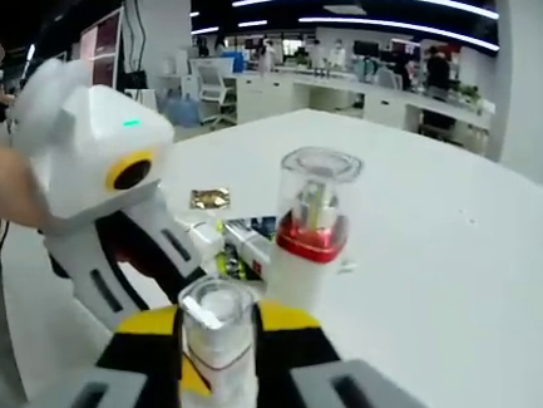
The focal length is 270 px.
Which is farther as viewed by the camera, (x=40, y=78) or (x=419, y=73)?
(x=419, y=73)

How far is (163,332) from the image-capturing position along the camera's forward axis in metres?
0.08

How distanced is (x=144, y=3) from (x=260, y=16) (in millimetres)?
2555

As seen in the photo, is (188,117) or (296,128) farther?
(188,117)

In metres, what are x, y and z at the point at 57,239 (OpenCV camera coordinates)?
(-0.114, 0.022, 0.107)

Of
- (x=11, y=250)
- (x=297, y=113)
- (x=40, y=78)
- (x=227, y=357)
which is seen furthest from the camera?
(x=297, y=113)

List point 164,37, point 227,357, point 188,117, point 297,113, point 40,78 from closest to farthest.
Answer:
point 40,78
point 227,357
point 297,113
point 188,117
point 164,37

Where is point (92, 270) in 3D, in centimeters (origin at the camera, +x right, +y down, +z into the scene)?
(-9.5, 3.9, 11.5)

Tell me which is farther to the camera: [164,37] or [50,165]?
[164,37]

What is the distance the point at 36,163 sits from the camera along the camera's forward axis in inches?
3.36

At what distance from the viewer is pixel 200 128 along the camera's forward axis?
3330mm

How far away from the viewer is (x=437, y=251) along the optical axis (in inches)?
12.64

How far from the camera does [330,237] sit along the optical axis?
0.452 feet

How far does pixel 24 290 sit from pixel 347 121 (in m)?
1.06

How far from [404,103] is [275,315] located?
2278 millimetres

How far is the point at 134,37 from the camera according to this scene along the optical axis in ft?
11.00

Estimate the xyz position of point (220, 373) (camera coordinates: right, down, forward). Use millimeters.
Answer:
(-23, 94, 121)

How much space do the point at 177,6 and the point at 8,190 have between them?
524.3 centimetres

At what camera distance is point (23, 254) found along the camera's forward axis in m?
0.24

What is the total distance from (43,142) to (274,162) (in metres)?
0.49

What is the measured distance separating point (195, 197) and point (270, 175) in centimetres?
15.8

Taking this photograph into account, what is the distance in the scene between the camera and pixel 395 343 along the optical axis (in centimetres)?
20.6

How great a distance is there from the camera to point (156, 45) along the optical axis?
3.65m
